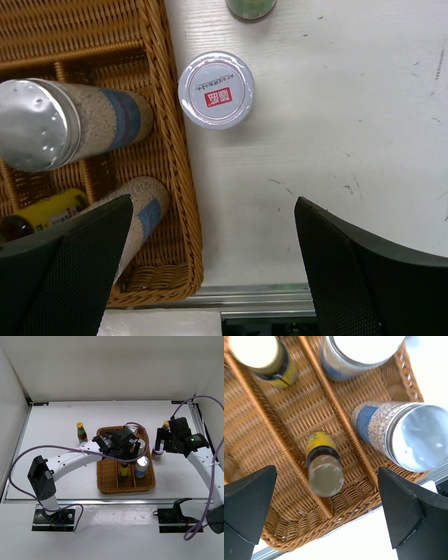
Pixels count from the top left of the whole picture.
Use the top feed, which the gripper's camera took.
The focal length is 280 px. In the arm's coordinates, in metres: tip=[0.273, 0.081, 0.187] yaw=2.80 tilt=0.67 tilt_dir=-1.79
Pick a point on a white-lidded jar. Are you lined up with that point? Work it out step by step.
White-lidded jar: pixel (215, 89)
Going straight down, the gripper lands at: (232, 152)
Offset right in the picture ≈ -0.008 m
Offset up in the picture ≈ 0.065 m
Picture right, in the arm's axes = (cos(yaw), sin(yaw)) = (cos(2.80), sin(2.80)) = (-0.942, 0.335)
Picture up, in the arm's axes = (-sin(yaw), cos(yaw)) = (-0.335, -0.942)
Move = offset right × picture right + offset up × picture up = -0.008 × (-0.942, 0.335) + 0.065 × (-0.335, -0.942) = (-0.014, -0.064) m
Goal = tip + move = (0.273, 0.081) + (-0.014, -0.064) = (0.259, 0.017) m
Length of the move = √((-0.014)² + (-0.064)²) = 0.066 m
Lined up (within 0.02 m)? 0.066 ≥ 0.02, so no
